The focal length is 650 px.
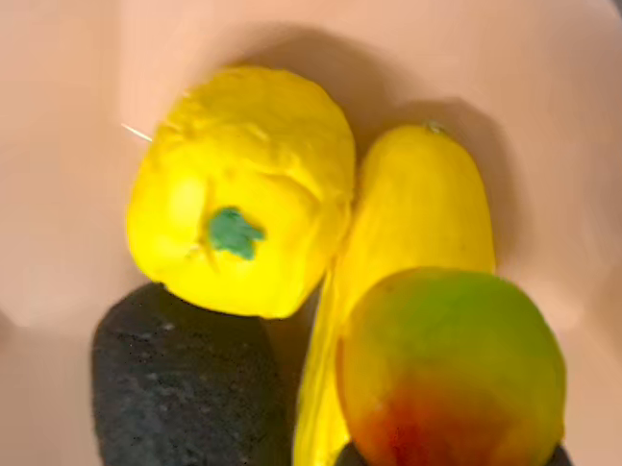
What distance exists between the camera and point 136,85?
0.224 metres

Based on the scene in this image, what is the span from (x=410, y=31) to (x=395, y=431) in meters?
0.141

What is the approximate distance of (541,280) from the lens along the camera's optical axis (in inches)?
8.15

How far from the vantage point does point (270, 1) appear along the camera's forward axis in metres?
0.204

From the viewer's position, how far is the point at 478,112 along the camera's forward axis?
203mm

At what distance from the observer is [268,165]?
17.4cm

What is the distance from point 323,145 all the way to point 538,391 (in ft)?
0.363

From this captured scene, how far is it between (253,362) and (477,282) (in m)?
0.124

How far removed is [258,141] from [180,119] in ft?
0.076

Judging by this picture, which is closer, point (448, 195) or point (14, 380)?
point (448, 195)

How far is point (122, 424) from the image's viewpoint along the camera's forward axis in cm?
20.6

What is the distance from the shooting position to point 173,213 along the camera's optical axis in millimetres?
180

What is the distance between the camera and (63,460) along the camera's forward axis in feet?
0.798

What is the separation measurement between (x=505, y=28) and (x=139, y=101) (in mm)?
121

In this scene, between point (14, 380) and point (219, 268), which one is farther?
point (14, 380)

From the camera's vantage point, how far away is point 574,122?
0.181 metres

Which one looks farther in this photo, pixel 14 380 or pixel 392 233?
pixel 14 380

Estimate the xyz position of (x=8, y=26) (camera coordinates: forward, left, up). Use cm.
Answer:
(20.5, 8.5, 5.8)

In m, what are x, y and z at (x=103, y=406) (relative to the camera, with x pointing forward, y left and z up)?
(0.211, 0.054, -0.042)

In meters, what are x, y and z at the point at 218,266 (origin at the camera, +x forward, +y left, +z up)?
(0.182, 0.022, -0.006)
